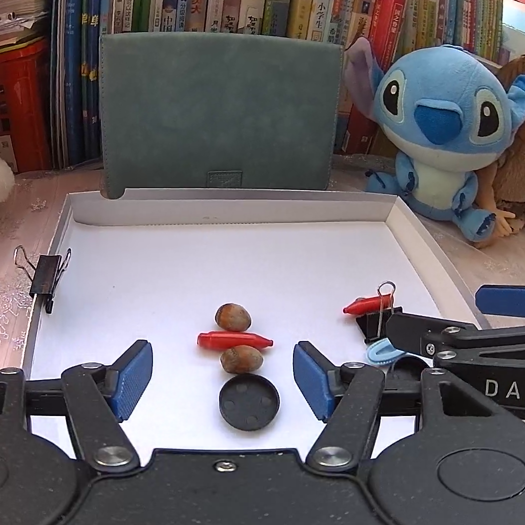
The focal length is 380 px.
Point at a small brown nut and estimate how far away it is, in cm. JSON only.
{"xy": [231, 316], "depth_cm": 22.6}
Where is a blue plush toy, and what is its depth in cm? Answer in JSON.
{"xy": [440, 106], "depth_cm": 26.7}
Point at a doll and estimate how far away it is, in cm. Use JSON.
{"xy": [512, 187], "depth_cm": 36.3}
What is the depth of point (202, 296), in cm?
25.7
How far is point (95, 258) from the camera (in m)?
0.270
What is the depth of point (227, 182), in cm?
33.5
